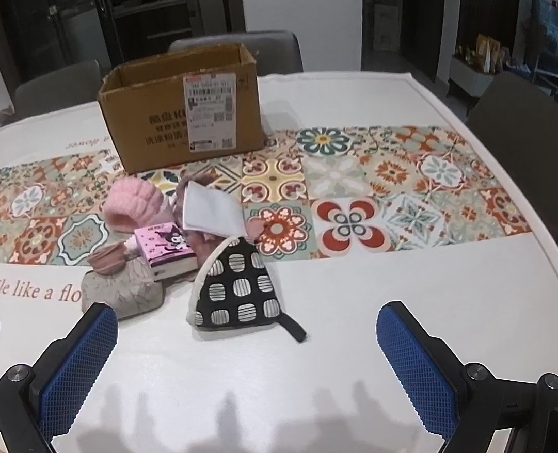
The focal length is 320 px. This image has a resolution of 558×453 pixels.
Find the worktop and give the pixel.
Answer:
(371, 310)

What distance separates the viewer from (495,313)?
28.7 cm

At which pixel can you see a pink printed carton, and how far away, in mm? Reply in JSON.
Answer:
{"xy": [167, 251], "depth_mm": 318}

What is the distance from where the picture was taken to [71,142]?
58.3cm

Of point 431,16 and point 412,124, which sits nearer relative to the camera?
point 412,124

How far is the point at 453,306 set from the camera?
30.2cm

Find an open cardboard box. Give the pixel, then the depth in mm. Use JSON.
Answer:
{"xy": [185, 109], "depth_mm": 419}

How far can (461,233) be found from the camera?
36.9 centimetres

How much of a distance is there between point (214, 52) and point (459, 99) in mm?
2529

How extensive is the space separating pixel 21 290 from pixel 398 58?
12.528 feet

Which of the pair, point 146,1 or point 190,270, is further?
point 146,1

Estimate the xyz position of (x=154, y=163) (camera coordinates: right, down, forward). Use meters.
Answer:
(-0.198, -0.100, 0.473)

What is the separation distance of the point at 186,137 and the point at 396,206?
1.045 ft

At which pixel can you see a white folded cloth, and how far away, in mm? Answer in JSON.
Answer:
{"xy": [213, 210], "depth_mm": 370}

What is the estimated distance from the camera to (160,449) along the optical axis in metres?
0.211

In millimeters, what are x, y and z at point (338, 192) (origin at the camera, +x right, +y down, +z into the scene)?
(82, -46, 429)

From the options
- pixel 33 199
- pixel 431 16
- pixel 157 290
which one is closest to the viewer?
pixel 157 290

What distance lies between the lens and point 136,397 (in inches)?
9.60

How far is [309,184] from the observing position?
1.446ft

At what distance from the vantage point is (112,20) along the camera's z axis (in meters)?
1.274

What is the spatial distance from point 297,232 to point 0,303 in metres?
0.416

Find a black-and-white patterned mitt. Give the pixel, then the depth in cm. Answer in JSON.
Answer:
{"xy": [237, 290], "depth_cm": 28.9}
